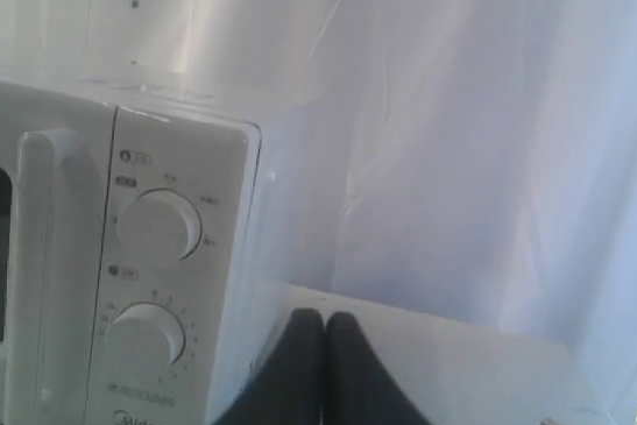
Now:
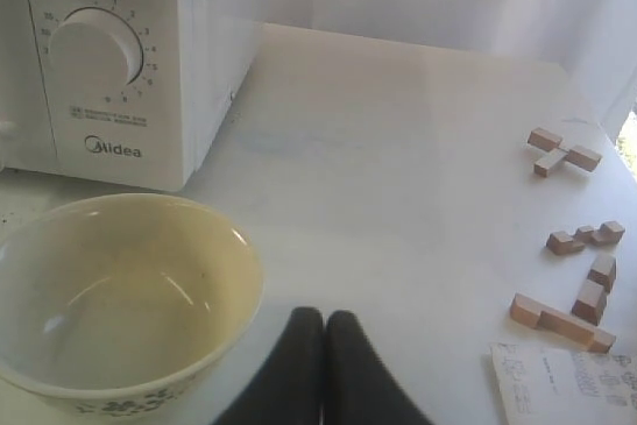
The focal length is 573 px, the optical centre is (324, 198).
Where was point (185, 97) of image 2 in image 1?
[214, 379]
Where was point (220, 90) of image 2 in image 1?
[244, 361]
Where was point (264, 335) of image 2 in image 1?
out of view
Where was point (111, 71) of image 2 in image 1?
[154, 357]
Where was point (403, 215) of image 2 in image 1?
out of view
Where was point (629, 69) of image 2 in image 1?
[633, 353]
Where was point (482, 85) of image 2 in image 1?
[491, 362]
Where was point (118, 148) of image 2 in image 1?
[143, 424]
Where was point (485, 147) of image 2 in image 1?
out of view
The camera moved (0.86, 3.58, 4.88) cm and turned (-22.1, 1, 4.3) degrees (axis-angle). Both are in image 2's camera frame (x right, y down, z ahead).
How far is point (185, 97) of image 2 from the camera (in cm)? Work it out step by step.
Same point in image 1: (214, 379)
Lens distortion: small
With the camera's turn undone = (214, 379) rotated by (22.1, -1, -4.3) degrees = (214, 160)
Shift in y = 160 - 97 = 63 px
Pixels from centre = 160 - 198 = -38 px
Depth = (focal length × move down - pixels from centre × move ahead) / shift = (573 × 3.58 - (-38) × 4.88) / 63 = (2051.34 - (-185.44)) / 63 = 2236.78 / 63 = 35.5 cm
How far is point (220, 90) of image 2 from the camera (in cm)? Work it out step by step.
Same point in image 1: (244, 361)
Lens distortion: small
With the camera's turn undone = (244, 361) rotated by (22.1, -1, -4.3) degrees = (240, 142)
Shift in y = 142 - 90 = 52 px
Pixels from centre = 142 - 198 = -56 px
Depth = (focal length × move down - pixels from centre × move ahead) / shift = (573 × 3.58 - (-56) × 4.88) / 52 = (2051.34 - (-273.28)) / 52 = 2324.62 / 52 = 44.7 cm
